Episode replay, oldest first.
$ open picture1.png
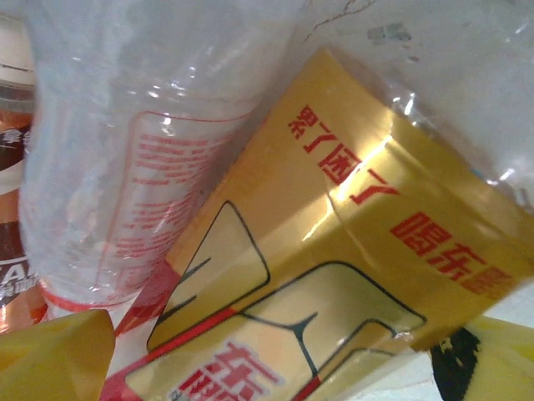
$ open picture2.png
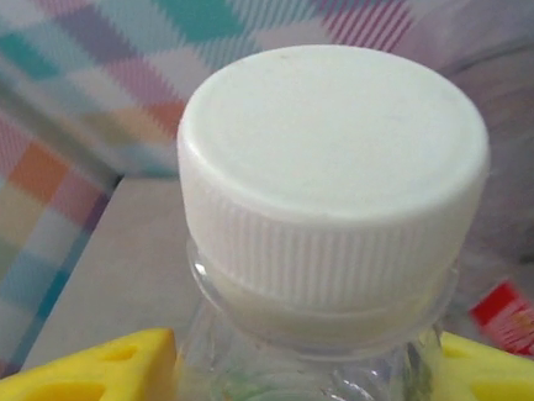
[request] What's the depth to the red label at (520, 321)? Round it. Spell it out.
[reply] twelve inches
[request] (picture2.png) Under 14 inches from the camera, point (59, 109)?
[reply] no
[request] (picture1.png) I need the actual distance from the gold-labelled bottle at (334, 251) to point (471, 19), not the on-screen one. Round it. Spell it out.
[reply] three inches
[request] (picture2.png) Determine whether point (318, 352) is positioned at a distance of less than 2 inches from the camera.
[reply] no
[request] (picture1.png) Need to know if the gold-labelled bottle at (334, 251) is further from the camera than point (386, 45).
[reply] no
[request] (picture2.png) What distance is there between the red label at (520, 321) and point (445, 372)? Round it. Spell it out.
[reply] ten inches
